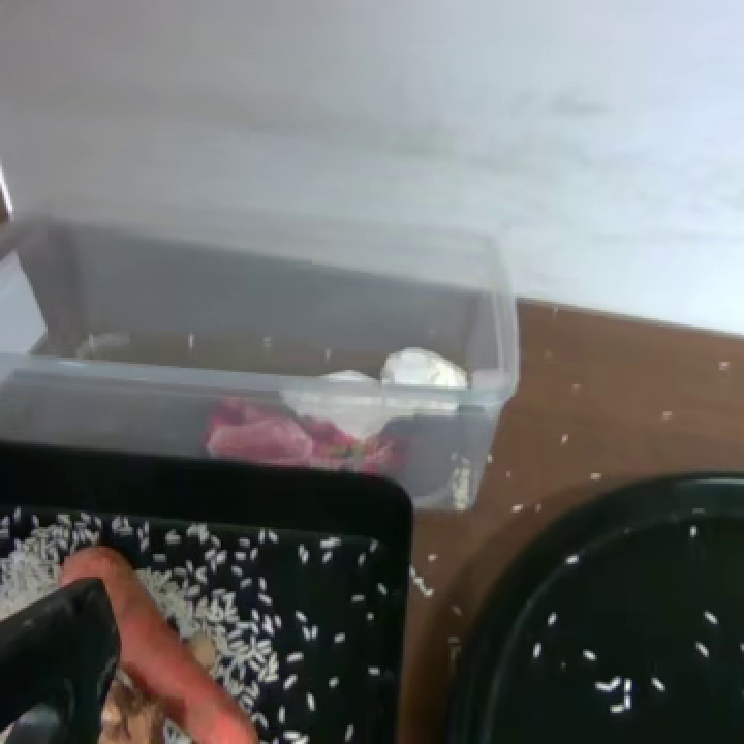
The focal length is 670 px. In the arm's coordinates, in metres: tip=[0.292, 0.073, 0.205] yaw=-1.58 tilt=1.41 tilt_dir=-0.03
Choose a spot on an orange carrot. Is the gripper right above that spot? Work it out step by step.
Orange carrot: at (162, 668)
Spot straight below the gripper: below the image
Error right in the image ≈ -0.099 m
Error up in the image ≈ 0.094 m
Image right, in the arm's axes = (cos(yaw), sin(yaw)) = (cos(-1.58), sin(-1.58)) = (-0.009, -1.000)
Image up, in the arm's axes = (-sin(yaw), cos(yaw)) = (1.000, -0.009)
Move = error right × image right + error up × image up = -0.099 × (-0.009, -1.000) + 0.094 × (1.000, -0.009) = (0.095, 0.098) m
Goal = tip + move = (0.292, 0.073) + (0.095, 0.098) = (0.387, 0.171) m
Distance to move = √(0.095² + 0.098²) = 0.136 m
Lined up (within 0.02 m)? 0.136 ≥ 0.02, so no
